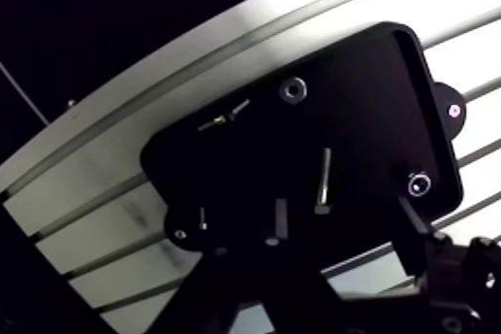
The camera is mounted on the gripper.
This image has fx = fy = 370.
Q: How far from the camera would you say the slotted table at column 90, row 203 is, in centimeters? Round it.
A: 29 centimeters.
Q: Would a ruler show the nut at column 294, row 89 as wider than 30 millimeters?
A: No.
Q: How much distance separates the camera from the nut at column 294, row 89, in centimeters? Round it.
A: 24 centimeters.
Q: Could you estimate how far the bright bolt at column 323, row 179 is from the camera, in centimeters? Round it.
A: 25 centimeters.
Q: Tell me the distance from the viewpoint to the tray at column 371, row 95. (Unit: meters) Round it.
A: 0.24 meters.
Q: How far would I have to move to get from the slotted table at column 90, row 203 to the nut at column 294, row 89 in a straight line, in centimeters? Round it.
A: 19 centimeters.
